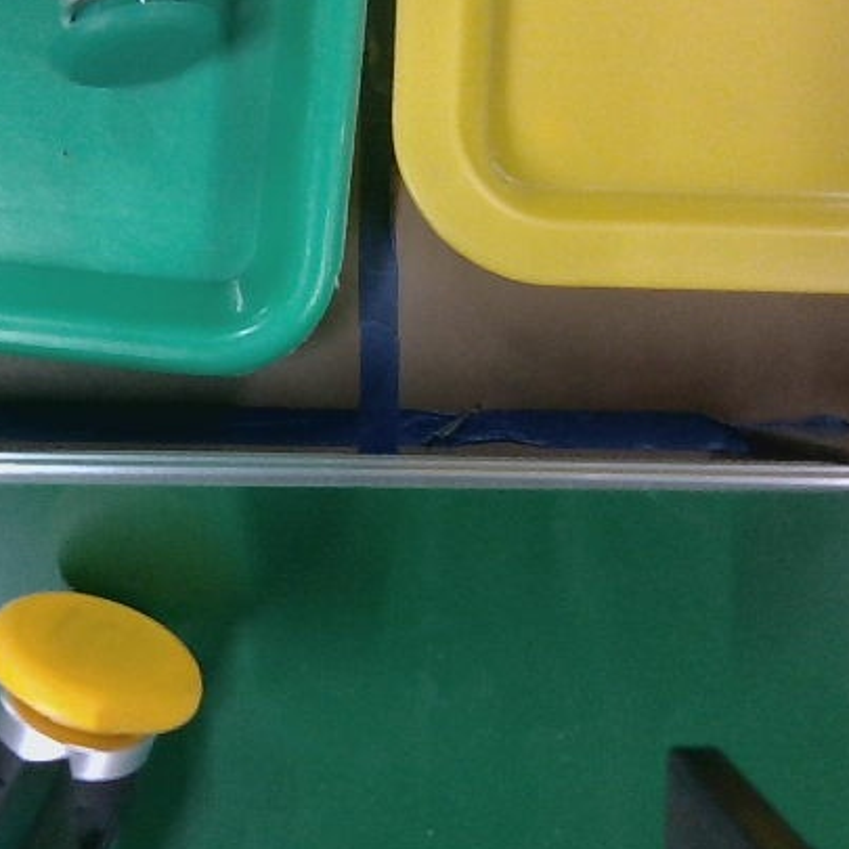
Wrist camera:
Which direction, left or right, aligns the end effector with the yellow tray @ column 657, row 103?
right
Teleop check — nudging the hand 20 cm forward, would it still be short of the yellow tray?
No
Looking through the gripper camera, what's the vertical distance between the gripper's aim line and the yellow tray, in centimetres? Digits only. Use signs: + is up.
12.6
